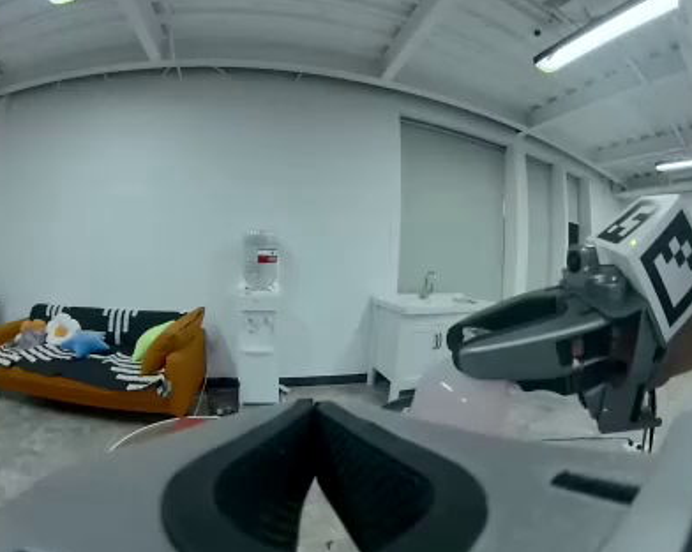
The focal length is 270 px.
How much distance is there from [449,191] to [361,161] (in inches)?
44.23

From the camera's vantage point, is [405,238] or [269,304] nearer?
[269,304]

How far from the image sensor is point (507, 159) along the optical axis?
123.21 inches

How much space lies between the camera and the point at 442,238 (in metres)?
2.779

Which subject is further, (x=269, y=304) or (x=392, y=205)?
(x=392, y=205)

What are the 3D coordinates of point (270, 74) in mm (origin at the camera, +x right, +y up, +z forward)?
(-644, 1854, 2023)

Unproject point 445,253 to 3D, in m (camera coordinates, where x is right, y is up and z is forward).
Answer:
(1.072, 0.244, 2.800)

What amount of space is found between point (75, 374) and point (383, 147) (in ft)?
9.945

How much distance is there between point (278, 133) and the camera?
2.074 meters

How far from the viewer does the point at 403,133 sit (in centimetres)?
260.6

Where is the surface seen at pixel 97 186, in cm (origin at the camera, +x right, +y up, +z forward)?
(-205.0, 76.7, 160.6)

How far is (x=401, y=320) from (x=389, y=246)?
2.593 ft

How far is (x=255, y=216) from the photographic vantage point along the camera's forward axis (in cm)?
205.0

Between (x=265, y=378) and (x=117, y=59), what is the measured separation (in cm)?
299.0

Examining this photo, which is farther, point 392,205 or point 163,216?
point 392,205

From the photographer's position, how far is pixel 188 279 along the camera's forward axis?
1906 mm

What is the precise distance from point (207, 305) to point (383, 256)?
5.204 feet

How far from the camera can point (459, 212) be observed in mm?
2870

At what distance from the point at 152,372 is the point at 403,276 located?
2227mm

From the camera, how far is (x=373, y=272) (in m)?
2.385

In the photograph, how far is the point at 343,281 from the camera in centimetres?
230.1
